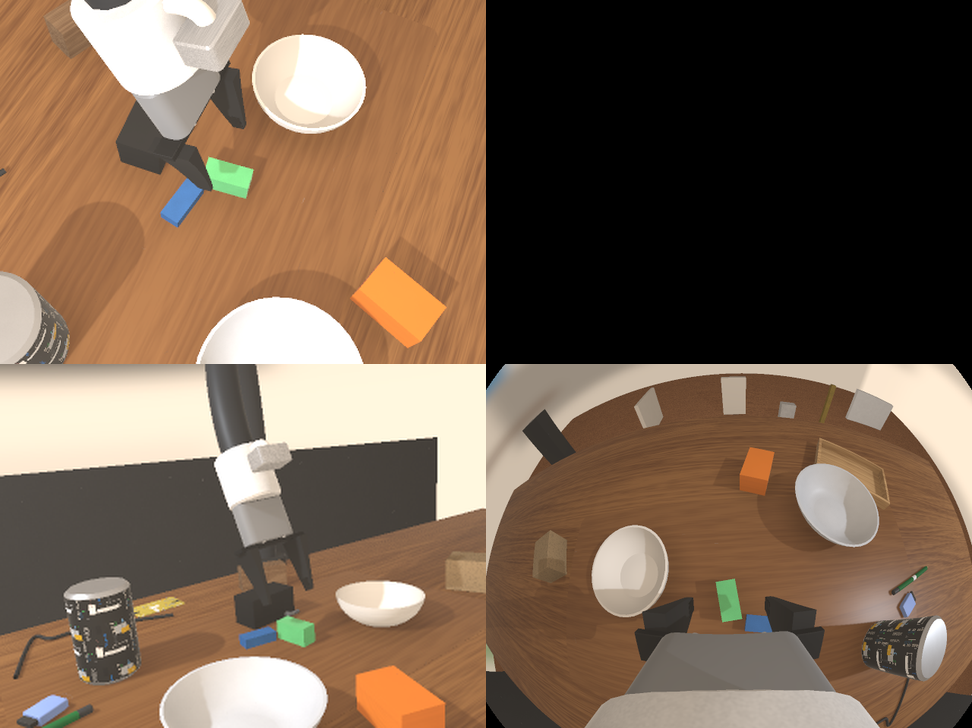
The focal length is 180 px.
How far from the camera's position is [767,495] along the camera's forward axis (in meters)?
0.268

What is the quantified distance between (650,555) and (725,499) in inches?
5.42

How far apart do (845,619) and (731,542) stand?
19.3 centimetres

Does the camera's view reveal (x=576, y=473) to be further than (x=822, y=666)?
Yes

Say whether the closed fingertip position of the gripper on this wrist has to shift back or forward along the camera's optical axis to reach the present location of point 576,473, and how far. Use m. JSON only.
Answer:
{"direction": "forward", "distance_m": 0.176}

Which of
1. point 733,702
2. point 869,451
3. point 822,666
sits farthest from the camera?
point 869,451

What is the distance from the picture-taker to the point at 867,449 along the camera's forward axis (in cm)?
32.1

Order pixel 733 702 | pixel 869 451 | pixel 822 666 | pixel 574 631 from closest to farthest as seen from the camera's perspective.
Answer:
pixel 733 702 < pixel 822 666 < pixel 574 631 < pixel 869 451

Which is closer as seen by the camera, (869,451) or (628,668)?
(628,668)

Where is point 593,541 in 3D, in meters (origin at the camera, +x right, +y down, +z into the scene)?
(-0.239, -0.009, 0.254)

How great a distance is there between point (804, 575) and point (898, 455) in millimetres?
539

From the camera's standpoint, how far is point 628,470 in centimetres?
31.0

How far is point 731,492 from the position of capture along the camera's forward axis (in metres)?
0.272

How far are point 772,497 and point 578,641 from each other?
398 millimetres

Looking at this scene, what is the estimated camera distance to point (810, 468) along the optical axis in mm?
238

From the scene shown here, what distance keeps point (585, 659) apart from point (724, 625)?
0.792 feet

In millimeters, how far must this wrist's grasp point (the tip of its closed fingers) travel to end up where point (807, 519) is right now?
137

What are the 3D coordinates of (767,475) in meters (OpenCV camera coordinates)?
(0.054, -0.101, 0.238)

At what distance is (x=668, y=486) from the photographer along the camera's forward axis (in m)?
0.284

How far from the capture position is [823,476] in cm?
25.2

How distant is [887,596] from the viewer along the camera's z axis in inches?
7.80

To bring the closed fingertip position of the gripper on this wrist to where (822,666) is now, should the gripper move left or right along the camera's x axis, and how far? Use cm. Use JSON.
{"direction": "right", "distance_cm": 12.2}

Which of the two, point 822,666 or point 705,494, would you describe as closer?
point 822,666

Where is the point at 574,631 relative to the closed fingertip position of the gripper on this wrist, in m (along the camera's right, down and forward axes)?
(-0.259, 0.090, 0.039)

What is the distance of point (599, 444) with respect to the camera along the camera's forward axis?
1.220 ft

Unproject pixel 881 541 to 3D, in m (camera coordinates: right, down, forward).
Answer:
(0.262, -0.009, 0.232)

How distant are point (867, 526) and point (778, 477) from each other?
6.54 inches
